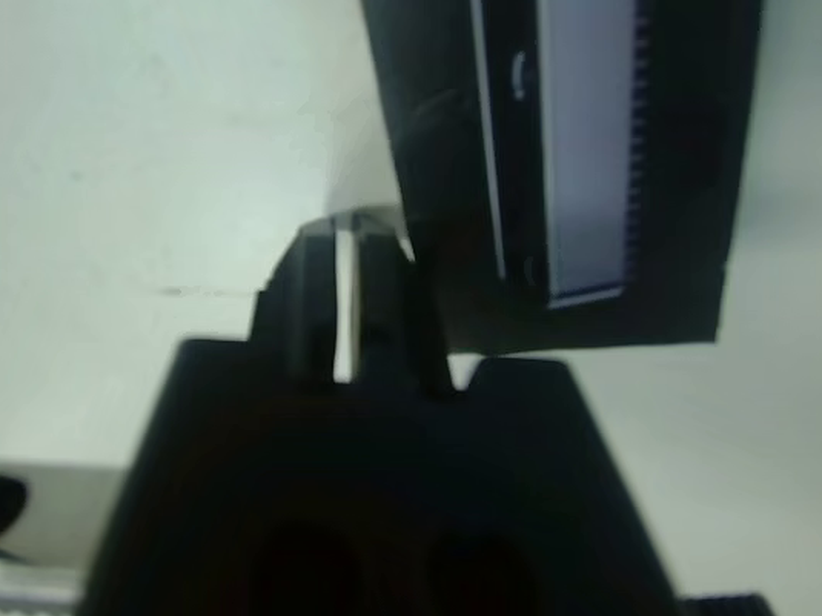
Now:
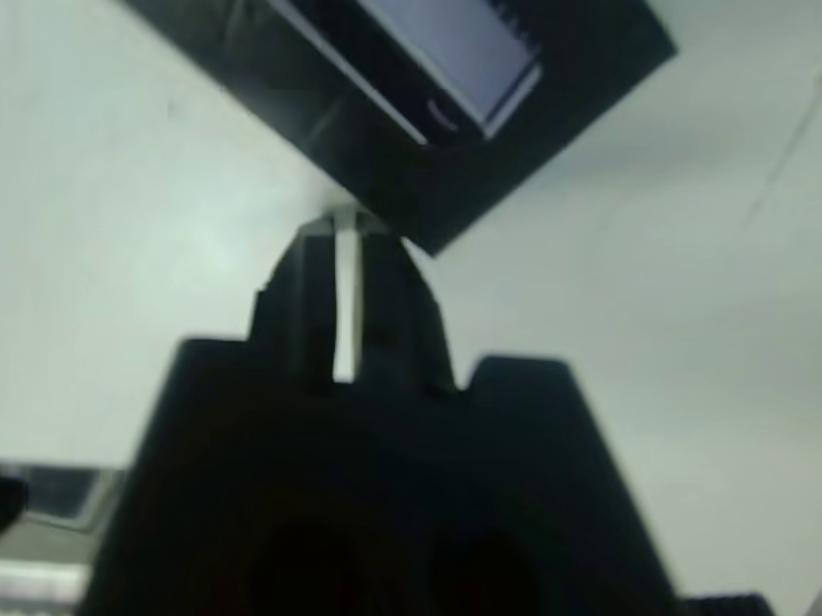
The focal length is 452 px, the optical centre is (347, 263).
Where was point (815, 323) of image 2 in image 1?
out of view
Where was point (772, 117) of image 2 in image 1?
out of view
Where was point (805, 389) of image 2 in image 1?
out of view
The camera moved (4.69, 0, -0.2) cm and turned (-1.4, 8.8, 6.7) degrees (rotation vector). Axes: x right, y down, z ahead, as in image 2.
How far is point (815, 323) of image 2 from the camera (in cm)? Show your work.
Same point in image 1: out of view, so can't triangulate
Depth ≈ 13.7 cm
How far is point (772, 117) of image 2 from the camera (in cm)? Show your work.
Same point in image 1: out of view, so can't triangulate
Depth ≈ 10.3 cm
